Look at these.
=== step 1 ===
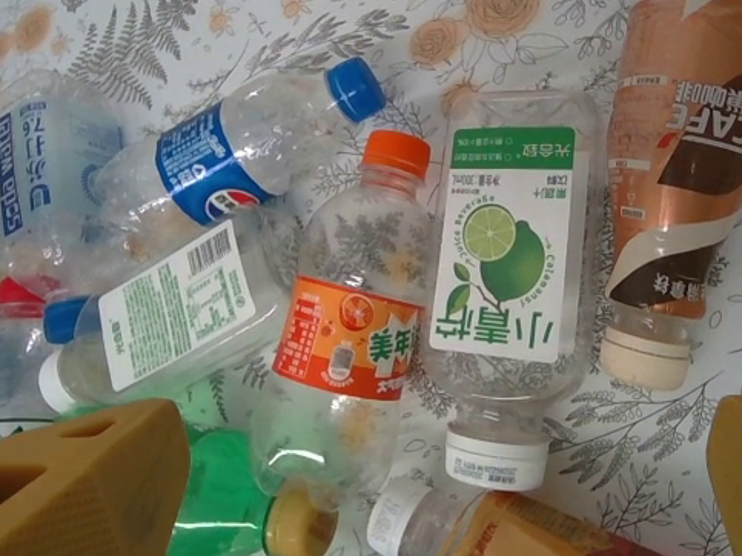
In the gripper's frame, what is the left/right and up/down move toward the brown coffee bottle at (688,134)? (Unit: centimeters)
Right by 8.4 cm / up by 0.2 cm.

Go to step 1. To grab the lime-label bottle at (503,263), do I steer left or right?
Right.

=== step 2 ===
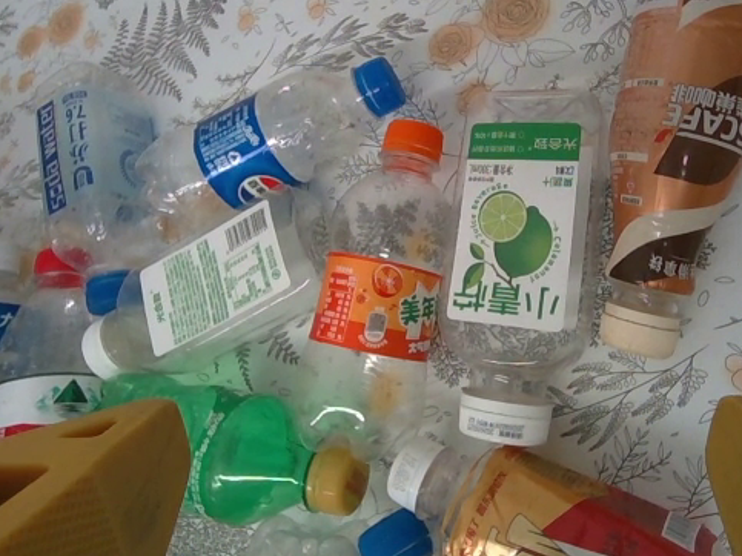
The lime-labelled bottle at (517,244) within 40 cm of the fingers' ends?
Yes.

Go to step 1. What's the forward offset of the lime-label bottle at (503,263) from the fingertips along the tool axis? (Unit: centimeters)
13.6 cm.

